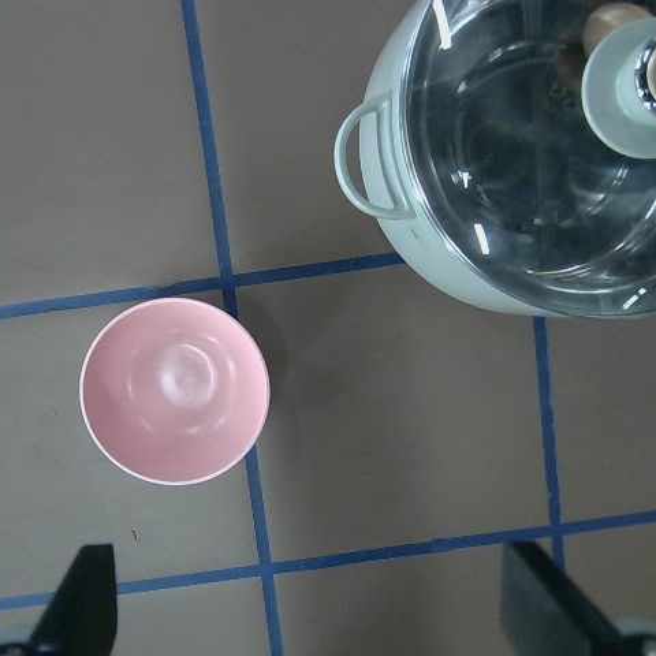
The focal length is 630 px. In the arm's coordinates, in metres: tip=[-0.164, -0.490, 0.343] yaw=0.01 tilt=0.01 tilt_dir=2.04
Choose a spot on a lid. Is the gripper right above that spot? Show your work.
Lid: at (599, 215)
Where the gripper would land: (273, 361)
Offset right in the image ≈ 0.218 m
Offset up in the image ≈ 0.107 m
Image right, in the arm's axes = (cos(yaw), sin(yaw)) = (cos(0.01), sin(0.01)) = (1.000, 0.010)
Image up, in the arm's axes = (-sin(yaw), cos(yaw)) = (-0.010, 1.000)
Move = offset right × image right + offset up × image up = 0.218 × (1.000, 0.010) + 0.107 × (-0.010, 1.000) = (0.217, 0.109) m
Goal = tip + move = (-0.164, -0.490) + (0.217, 0.109) = (0.053, -0.381) m
Distance to move = √(0.217² + 0.109²) = 0.243 m
Lined up (within 0.02 m)? 0.243 ≥ 0.02, so no
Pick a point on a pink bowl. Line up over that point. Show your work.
Pink bowl: at (174, 386)
Where the gripper would land: (273, 361)
Offset right in the image ≈ -0.078 m
Offset up in the image ≈ -0.018 m
Image right, in the arm's axes = (cos(yaw), sin(yaw)) = (cos(0.01), sin(0.01)) = (1.000, 0.010)
Image up, in the arm's axes = (-sin(yaw), cos(yaw)) = (-0.010, 1.000)
Move = offset right × image right + offset up × image up = -0.078 × (1.000, 0.010) + (-0.018) × (-0.010, 1.000) = (-0.078, -0.019) m
Goal = tip + move = (-0.164, -0.490) + (-0.078, -0.019) = (-0.242, -0.509) m
Distance to move = √((-0.078)² + (-0.019)²) = 0.080 m
Lined up to begin with (within 0.02 m)? 0.080 ≥ 0.02, so no
